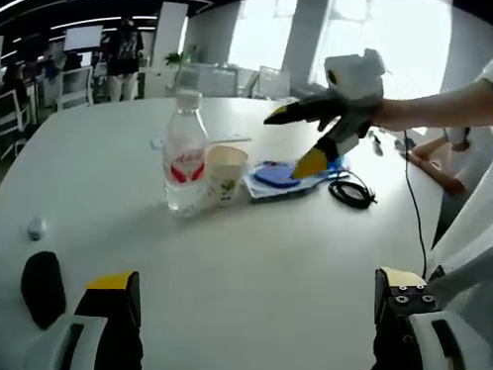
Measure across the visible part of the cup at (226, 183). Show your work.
Physical span ≈ 9.6 cm
Endpoints: (226, 146), (226, 205)
Span in the image = 205 - 146 = 59 px
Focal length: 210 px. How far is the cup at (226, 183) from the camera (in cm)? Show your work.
Depth = focal length * physical span / span in the image = 210 * 9.6 / 59 = 34.2 cm
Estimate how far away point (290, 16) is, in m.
2.626
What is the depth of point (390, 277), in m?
0.084
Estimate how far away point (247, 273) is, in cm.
24.2
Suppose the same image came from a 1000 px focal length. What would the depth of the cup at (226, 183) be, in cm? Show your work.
Depth = focal length * physical span / span in the image = 1000 * 9.6 / 59 = 162.7 cm
